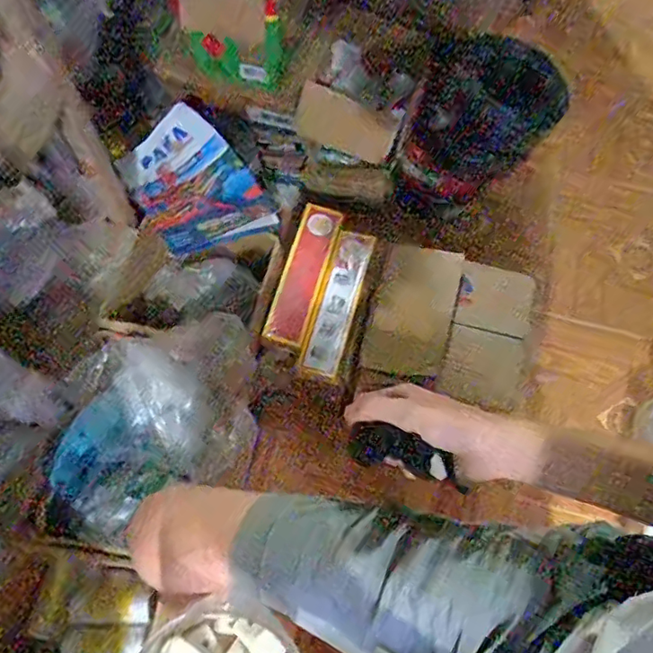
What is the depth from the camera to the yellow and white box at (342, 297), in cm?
101.8
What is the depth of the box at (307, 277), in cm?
104.0
